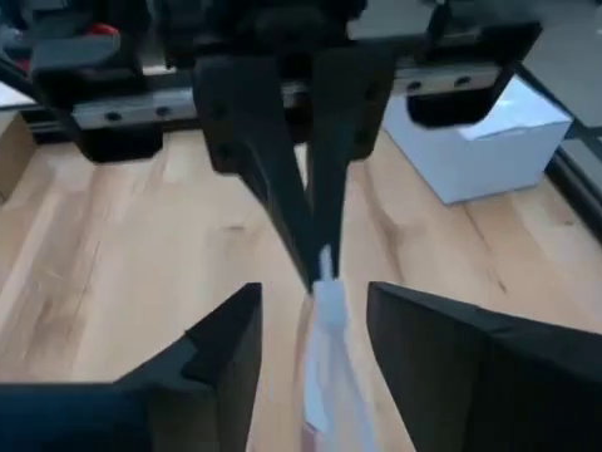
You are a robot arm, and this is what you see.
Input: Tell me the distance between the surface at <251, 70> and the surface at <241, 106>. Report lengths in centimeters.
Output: approximately 1.2 centimeters
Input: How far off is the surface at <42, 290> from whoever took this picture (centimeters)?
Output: approximately 34.5 centimeters
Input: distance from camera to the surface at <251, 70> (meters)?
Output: approximately 0.137 meters
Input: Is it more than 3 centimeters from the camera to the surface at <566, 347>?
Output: yes
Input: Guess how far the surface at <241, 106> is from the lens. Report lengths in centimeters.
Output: approximately 13.9 centimeters
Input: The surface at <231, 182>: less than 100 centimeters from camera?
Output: yes
